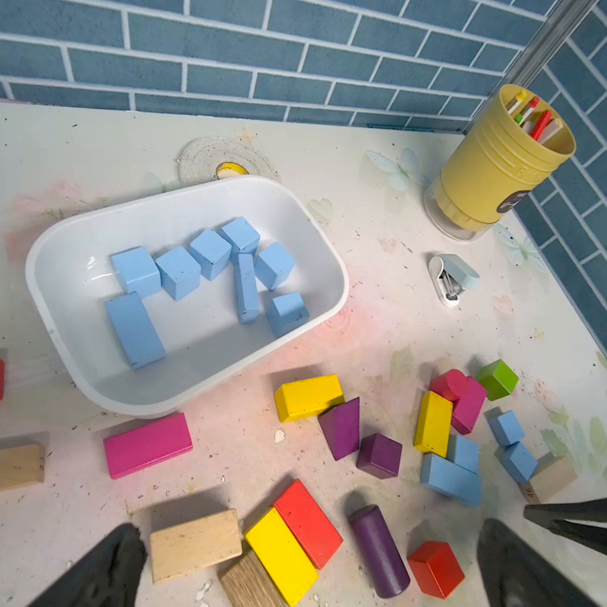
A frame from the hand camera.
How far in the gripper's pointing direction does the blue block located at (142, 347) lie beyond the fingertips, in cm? Approximately 19.3 centimetres.
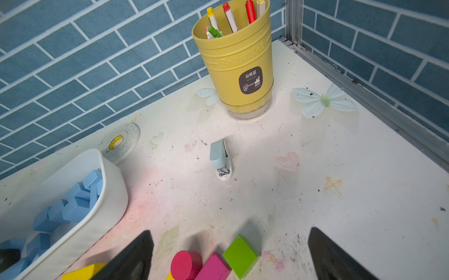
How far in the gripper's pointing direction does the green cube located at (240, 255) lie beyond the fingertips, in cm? Approximately 4.9 centimetres.
